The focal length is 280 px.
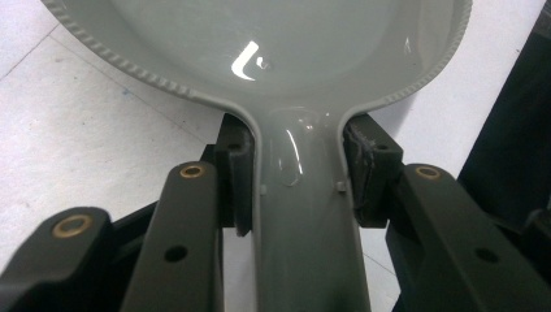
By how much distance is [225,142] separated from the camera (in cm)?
8.5

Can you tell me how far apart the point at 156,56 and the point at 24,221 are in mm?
85

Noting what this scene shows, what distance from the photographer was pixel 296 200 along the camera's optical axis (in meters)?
0.089

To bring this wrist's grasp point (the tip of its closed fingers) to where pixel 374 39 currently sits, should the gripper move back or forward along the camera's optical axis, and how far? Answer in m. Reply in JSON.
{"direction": "forward", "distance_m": 0.021}

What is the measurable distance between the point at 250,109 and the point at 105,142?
7.2cm

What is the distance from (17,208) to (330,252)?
0.405 feet

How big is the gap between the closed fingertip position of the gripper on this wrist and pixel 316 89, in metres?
0.027

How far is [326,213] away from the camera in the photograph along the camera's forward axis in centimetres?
8.8

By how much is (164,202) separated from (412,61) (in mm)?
107

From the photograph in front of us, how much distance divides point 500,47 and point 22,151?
9.80 inches

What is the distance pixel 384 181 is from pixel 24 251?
83 mm

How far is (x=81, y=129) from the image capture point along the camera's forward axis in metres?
0.122

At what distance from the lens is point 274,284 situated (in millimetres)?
81

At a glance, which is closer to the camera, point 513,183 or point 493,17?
point 493,17

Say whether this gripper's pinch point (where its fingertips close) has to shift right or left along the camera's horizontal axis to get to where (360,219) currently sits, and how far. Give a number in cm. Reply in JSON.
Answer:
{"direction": "right", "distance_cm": 2.2}

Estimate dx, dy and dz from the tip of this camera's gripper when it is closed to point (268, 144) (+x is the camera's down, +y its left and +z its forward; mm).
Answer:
(1, 7, -13)

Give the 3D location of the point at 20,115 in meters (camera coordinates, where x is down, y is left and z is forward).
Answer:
(-0.017, 0.108, 0.119)

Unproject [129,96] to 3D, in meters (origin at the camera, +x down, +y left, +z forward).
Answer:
(-0.027, 0.067, 0.128)

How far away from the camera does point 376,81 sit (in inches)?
4.43

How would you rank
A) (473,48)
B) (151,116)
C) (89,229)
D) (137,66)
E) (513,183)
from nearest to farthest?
(89,229) < (137,66) < (151,116) < (473,48) < (513,183)

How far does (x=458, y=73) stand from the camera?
156mm

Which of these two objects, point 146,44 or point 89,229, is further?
point 146,44

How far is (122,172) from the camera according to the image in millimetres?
122

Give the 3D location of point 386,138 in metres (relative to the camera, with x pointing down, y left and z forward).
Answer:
(-0.005, -0.034, 0.085)

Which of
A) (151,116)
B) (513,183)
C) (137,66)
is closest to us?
(137,66)

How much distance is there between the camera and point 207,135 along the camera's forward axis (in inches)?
5.14

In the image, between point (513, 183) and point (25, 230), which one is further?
point (513, 183)
